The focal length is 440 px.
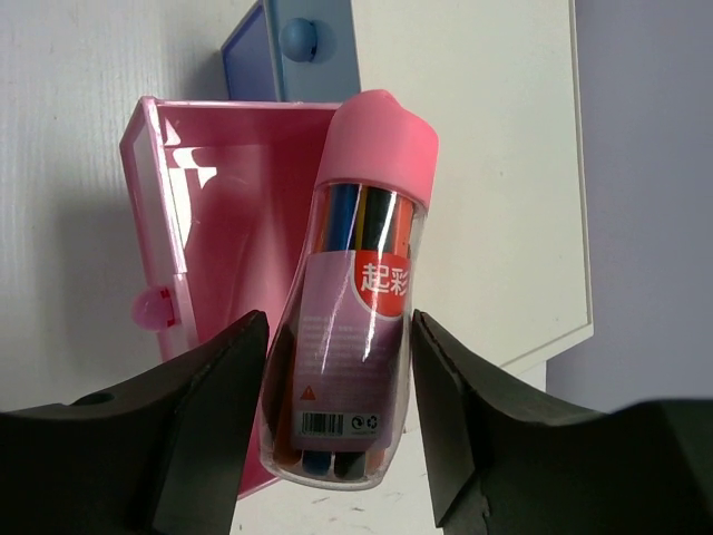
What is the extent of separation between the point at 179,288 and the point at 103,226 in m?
0.158

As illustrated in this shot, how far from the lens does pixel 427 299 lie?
0.207 m

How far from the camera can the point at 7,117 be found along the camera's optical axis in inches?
9.39

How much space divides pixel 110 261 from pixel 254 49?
0.157 metres

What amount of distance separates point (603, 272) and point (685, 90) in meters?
0.206

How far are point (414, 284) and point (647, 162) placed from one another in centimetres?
41.9

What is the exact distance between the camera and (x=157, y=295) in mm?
173

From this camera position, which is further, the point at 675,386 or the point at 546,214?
the point at 675,386

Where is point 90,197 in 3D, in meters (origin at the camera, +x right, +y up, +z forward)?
(-0.162, 0.046, 0.262)

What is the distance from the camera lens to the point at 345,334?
0.123m

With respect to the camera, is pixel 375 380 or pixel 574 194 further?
pixel 574 194

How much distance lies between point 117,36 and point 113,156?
7.4 centimetres

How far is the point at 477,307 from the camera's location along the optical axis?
22.6cm

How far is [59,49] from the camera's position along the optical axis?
250 millimetres

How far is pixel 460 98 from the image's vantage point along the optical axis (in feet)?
0.695

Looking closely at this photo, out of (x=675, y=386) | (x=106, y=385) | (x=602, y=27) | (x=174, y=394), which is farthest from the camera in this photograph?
(x=602, y=27)

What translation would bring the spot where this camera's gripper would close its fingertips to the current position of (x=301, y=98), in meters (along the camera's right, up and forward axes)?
(-0.022, 0.107, 0.075)

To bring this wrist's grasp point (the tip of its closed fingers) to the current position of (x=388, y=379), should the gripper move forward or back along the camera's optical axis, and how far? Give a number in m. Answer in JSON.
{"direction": "back", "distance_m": 0.023}

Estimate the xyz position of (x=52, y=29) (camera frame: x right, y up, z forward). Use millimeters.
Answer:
(-175, 141, 248)

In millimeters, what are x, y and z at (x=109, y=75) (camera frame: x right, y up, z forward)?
(-152, 122, 265)

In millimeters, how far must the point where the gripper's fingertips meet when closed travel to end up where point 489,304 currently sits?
113

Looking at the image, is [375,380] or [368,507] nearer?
[375,380]

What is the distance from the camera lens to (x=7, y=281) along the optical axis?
242 mm

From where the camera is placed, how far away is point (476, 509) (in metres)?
0.073

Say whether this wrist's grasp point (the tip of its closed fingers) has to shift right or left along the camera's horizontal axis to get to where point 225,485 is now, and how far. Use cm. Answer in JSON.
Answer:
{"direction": "left", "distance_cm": 2.5}

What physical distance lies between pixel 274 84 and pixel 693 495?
0.835ft

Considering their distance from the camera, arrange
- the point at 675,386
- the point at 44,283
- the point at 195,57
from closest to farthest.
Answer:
the point at 44,283 < the point at 195,57 < the point at 675,386
